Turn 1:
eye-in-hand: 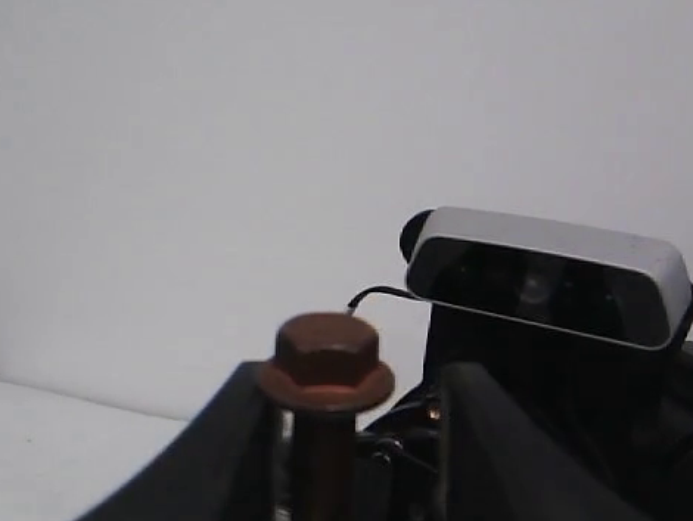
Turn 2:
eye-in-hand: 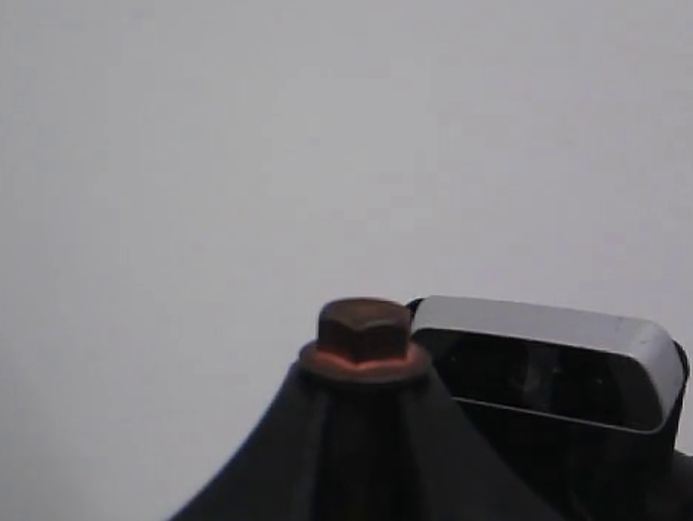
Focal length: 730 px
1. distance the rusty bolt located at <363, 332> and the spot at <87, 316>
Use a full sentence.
The Euclidean distance from the rusty bolt located at <363, 332> to the spot at <87, 316> measures 635 mm.
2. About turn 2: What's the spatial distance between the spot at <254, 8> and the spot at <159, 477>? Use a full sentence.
The real-world distance between the spot at <254, 8> and the spot at <159, 477> is approximately 447 mm.
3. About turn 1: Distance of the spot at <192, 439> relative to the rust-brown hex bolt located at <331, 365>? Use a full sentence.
The straight-line distance between the rust-brown hex bolt located at <331, 365> and the spot at <192, 439> is 23 mm.
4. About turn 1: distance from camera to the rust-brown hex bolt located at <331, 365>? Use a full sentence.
Looking through the camera, the rust-brown hex bolt located at <331, 365> is about 106 mm away.
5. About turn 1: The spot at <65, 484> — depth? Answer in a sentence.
The distance between the camera and the spot at <65, 484> comes out to 607 mm.
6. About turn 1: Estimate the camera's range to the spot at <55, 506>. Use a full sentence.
The estimated depth of the spot at <55, 506> from the camera is 587 mm.
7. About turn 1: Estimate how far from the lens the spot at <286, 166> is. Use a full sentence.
The spot at <286, 166> lies at roughly 574 mm from the camera.
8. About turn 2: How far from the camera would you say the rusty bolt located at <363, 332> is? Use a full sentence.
The rusty bolt located at <363, 332> lies at roughly 107 mm from the camera.
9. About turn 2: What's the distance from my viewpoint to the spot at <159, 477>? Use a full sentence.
In camera coordinates, the spot at <159, 477> has a depth of 716 mm.
